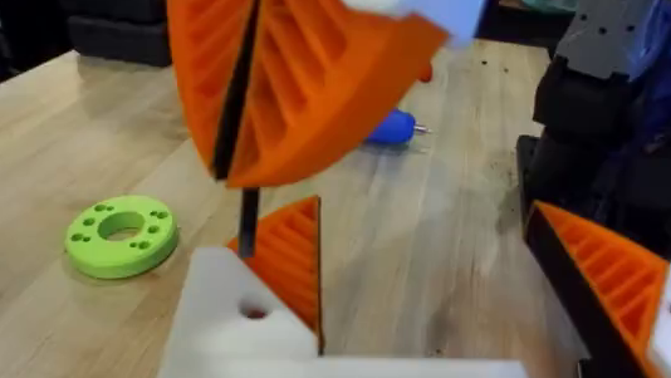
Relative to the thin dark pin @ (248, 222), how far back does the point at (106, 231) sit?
10 inches.
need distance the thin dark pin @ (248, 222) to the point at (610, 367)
4 inches.
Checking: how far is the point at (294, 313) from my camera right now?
4 inches.
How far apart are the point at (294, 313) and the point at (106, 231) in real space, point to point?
13 inches.
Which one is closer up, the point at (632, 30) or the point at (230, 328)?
The point at (230, 328).
